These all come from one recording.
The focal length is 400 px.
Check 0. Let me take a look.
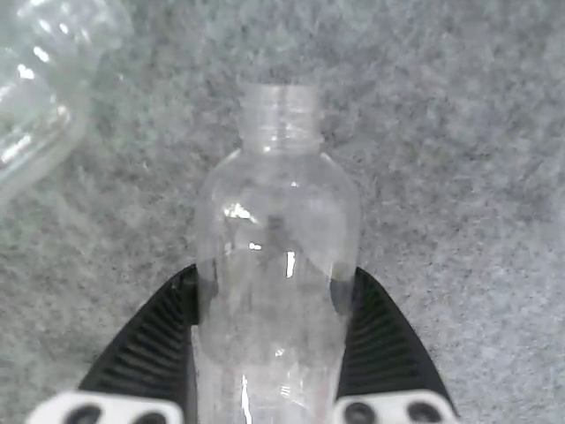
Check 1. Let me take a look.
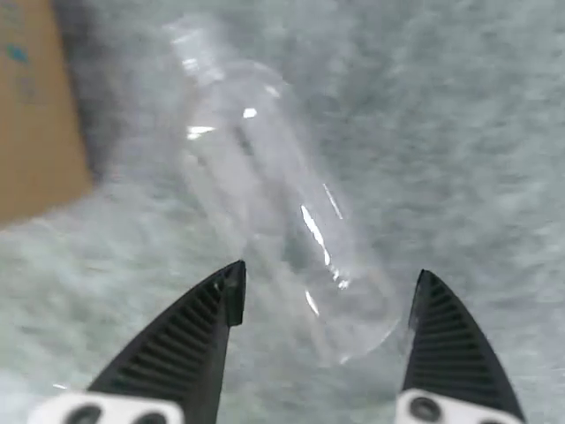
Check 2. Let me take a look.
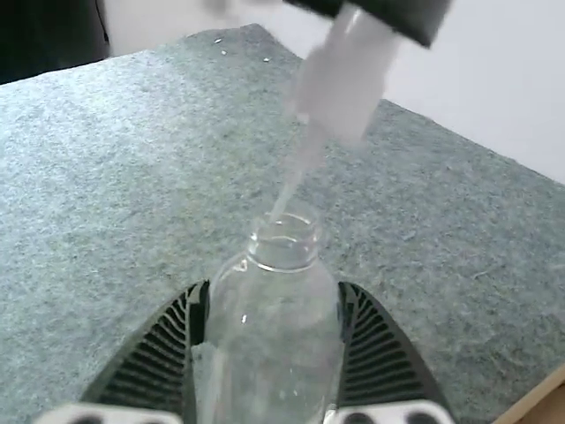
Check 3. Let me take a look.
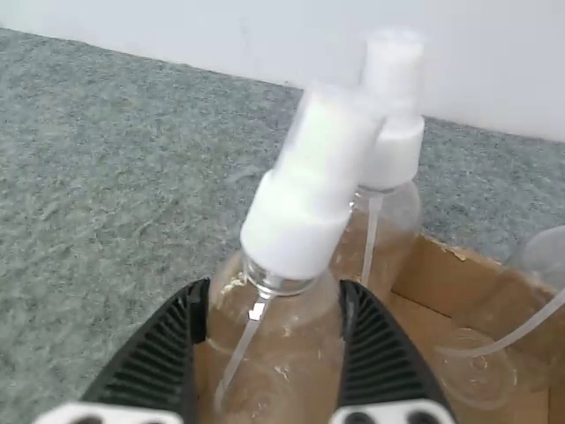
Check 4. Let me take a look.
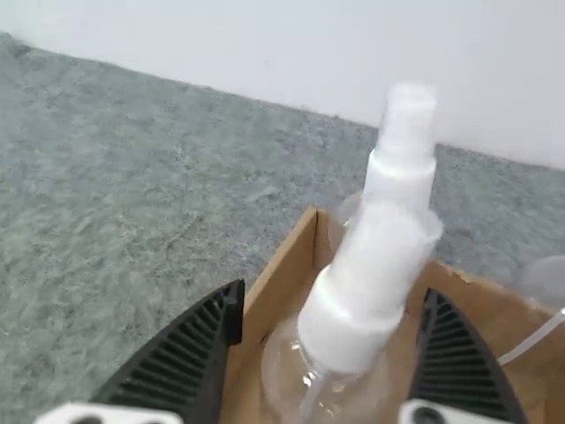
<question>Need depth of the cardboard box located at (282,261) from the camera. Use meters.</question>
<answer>approximately 0.195 m</answer>
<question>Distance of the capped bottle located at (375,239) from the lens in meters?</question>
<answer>approximately 0.086 m</answer>
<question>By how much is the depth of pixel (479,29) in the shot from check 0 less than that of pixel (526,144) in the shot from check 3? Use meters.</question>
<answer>0.217 m</answer>
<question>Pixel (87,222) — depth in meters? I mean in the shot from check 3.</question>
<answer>approximately 0.240 m</answer>
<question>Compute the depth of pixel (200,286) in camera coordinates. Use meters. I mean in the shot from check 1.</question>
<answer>approximately 0.116 m</answer>
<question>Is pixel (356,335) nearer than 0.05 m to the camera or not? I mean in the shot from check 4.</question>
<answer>no</answer>
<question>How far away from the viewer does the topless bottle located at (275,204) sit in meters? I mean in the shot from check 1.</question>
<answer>approximately 0.147 m</answer>
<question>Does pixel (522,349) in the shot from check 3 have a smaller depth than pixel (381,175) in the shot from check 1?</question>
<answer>no</answer>
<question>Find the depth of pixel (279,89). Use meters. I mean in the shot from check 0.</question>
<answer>approximately 0.106 m</answer>
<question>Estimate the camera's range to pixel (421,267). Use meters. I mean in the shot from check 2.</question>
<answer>approximately 0.309 m</answer>
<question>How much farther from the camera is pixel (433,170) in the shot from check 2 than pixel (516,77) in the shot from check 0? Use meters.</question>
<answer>0.296 m</answer>
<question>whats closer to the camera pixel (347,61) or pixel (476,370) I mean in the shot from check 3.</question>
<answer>pixel (476,370)</answer>
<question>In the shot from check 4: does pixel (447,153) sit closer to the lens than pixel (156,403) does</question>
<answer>no</answer>
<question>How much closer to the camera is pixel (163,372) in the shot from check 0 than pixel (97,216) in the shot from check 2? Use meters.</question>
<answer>0.244 m</answer>
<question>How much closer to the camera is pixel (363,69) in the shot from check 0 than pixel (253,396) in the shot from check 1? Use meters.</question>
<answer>0.060 m</answer>
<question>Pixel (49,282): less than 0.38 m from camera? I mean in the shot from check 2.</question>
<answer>yes</answer>
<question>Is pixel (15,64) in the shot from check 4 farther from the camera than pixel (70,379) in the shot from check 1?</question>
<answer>yes</answer>
